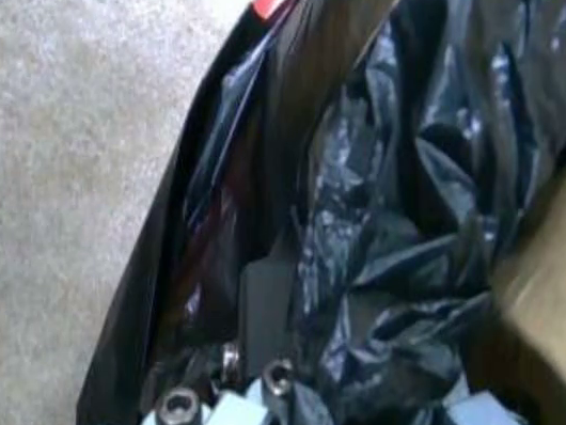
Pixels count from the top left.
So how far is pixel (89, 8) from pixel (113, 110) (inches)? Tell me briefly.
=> 3.8 inches or so.
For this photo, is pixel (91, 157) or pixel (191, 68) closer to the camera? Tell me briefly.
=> Pixel (91, 157) is closest.
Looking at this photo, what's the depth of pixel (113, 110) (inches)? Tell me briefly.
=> Depth: 20.1 inches.
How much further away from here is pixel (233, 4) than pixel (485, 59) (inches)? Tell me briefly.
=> It's 22.4 inches deeper.
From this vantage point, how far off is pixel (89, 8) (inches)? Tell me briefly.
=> 21.3 inches from the camera.
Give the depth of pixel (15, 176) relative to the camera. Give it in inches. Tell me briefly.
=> I'd say 17.0 inches.
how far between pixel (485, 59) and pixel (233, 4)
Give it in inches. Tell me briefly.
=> Straight line: 23.8 inches.
